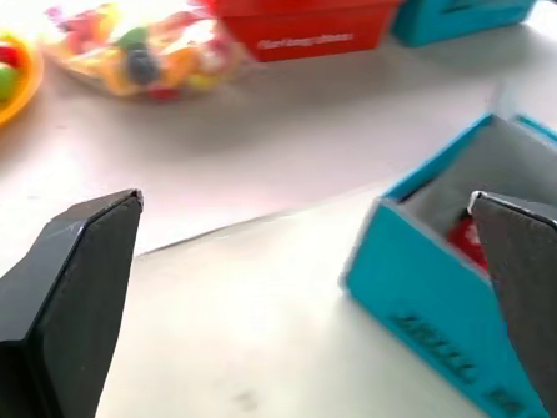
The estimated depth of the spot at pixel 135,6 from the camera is 16 in.
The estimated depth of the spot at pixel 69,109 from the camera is 15 in.
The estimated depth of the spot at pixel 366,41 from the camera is 19 in.
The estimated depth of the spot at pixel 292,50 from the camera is 18 in.
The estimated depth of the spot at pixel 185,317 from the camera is 10 in.
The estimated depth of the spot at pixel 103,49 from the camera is 15 in.
